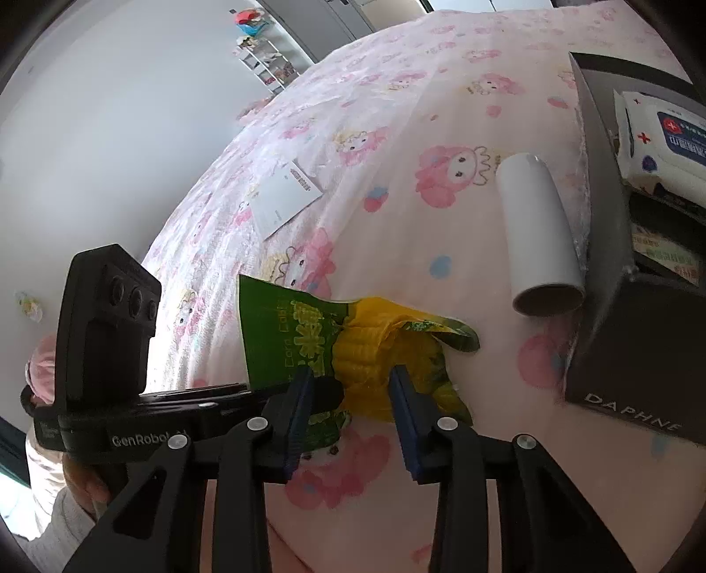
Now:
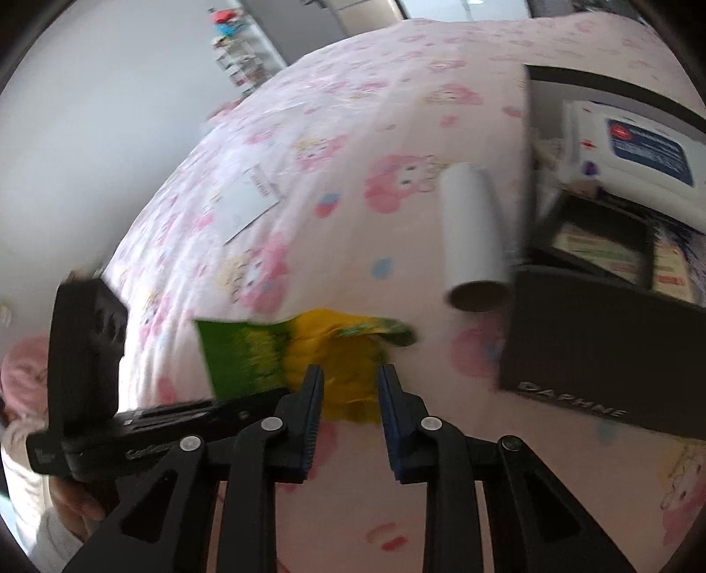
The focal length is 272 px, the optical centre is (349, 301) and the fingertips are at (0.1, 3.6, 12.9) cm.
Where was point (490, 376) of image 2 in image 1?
[556, 386]
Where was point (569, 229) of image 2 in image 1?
[634, 228]
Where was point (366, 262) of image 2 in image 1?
[423, 260]
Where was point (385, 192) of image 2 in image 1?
[437, 185]
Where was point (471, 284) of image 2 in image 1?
[545, 286]
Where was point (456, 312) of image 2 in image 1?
[522, 316]
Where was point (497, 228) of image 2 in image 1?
[566, 227]
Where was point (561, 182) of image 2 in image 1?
[622, 177]
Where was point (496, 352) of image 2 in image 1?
[567, 362]
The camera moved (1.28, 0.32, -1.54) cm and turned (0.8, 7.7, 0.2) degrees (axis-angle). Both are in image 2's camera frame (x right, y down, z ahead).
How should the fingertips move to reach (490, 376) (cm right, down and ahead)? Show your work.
Same point in image 1: (556, 386)
Lens distortion: too large to triangulate
Estimated depth ≈ 13.7 cm
Right of the camera ≈ 8.1 cm
Down from the camera ≈ 4.3 cm
Offset = (right, down, depth) - fingertips = (8.1, 4.3, 13.7) - (0.1, 3.6, 12.9) = (8.0, 0.7, 0.8) cm
Would the fingertips close on that exact spot? no
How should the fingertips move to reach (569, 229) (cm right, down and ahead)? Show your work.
Same point in image 1: (634, 228)
Lens distortion: too large to triangulate
Estimated depth ≈ 11.6 cm
Right of the camera ≈ 12.9 cm
Down from the camera ≈ -4.2 cm
Offset = (right, down, depth) - fingertips = (12.9, -4.2, 11.6) - (0.1, 3.6, 12.9) = (12.8, -7.8, -1.3) cm
Would the fingertips close on that exact spot? no
